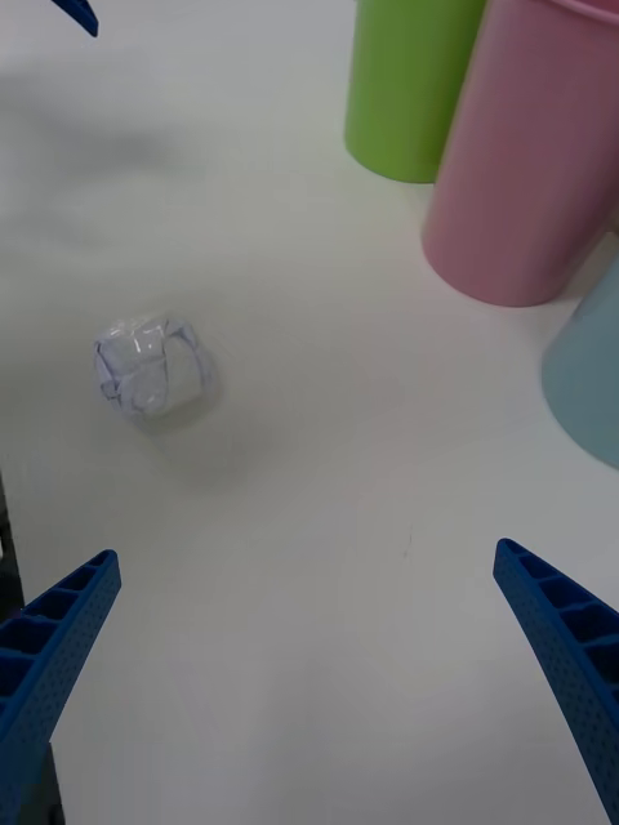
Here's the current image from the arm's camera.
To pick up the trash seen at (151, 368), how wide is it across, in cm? 7.3 cm
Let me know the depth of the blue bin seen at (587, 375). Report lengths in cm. 36.2 cm
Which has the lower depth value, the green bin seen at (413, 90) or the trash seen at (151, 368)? the trash
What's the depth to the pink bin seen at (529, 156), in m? 0.344 m
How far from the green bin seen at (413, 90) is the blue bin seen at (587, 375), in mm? 298 mm
